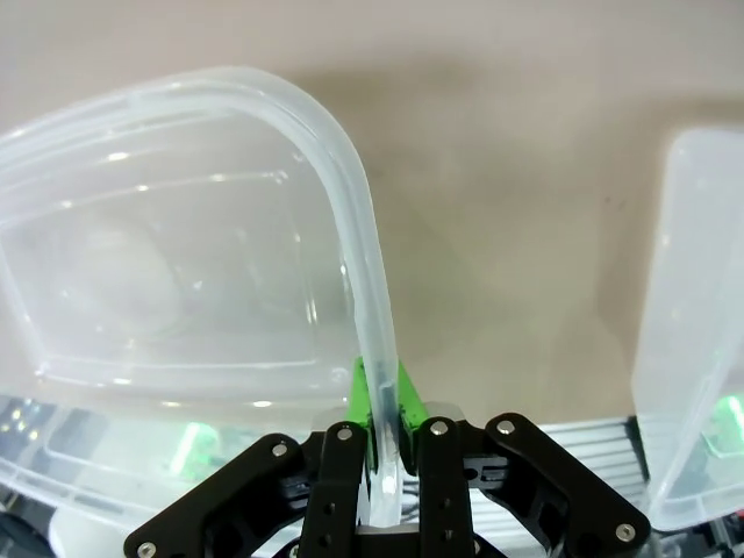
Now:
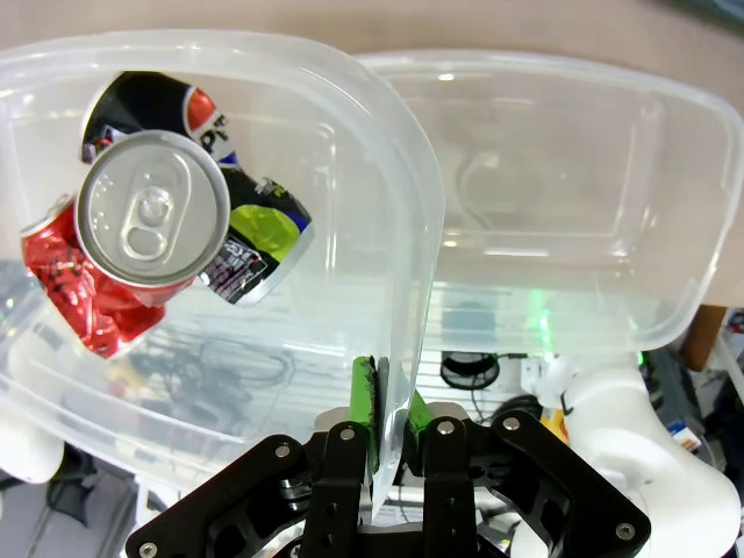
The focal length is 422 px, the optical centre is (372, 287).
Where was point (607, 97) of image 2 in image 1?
out of view
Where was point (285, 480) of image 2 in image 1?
on the gripper
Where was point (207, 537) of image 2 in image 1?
on the gripper
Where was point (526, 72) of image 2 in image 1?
out of view
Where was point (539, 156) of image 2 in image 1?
out of view
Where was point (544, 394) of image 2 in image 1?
[735, 476]
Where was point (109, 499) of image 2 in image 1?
out of view
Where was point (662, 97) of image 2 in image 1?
out of view
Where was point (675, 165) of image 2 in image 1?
out of view
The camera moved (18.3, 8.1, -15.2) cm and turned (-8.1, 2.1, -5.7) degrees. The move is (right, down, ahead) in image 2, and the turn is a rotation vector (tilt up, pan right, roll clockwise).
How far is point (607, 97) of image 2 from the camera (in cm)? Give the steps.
Same point in image 1: out of view, so can't triangulate
Estimated depth ~ 27.1 cm
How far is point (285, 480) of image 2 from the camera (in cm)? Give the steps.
Same point in image 1: it moves with the camera, so can't triangulate
Estimated depth ~ 9.6 cm
